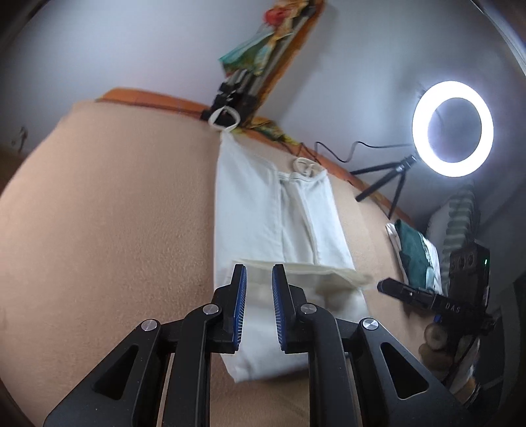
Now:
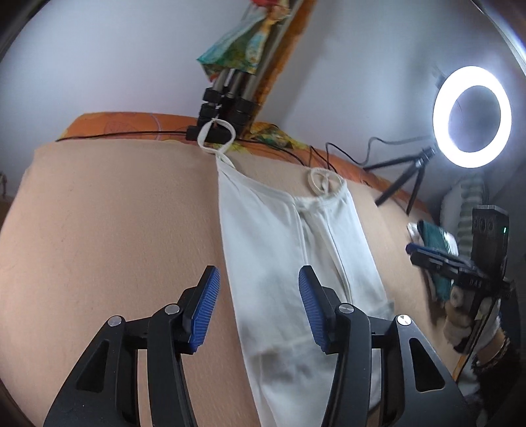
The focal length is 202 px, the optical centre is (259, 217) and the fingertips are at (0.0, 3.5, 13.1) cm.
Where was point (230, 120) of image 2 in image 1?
[237, 109]
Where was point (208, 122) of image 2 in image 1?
[220, 108]
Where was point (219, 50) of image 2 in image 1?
[236, 54]
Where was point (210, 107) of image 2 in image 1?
[223, 98]
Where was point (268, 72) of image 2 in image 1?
[270, 76]
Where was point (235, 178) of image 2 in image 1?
[233, 147]
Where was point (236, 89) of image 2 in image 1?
[244, 87]
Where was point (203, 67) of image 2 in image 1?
[222, 65]
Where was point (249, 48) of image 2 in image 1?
[258, 56]
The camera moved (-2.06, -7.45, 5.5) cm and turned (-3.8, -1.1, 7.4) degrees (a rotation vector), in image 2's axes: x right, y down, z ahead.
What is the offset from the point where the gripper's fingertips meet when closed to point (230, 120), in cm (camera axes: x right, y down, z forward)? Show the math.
In image 1: (237, 109)
Lens distortion: too large to triangulate
Depth ≈ 27.7 cm
Right of the camera ≈ -4.3 cm
Down from the camera ≈ -14.6 cm
Offset = (right, down, depth) - fingertips = (-4.3, -14.6, 27.7) - (0.0, 3.5, 13.1) = (-4.3, -18.1, 14.6) cm
Is that point where the fingertips would close? no
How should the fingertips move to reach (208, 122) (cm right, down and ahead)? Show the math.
In image 1: (220, 108)
Lens distortion: too large to triangulate
Depth ≈ 26.3 cm
Right of the camera ≈ -7.3 cm
Down from the camera ≈ -13.7 cm
Offset = (right, down, depth) - fingertips = (-7.3, -13.7, 26.3) - (0.0, 3.5, 13.1) = (-7.3, -17.2, 13.2) cm
Is that point where the fingertips would close? no
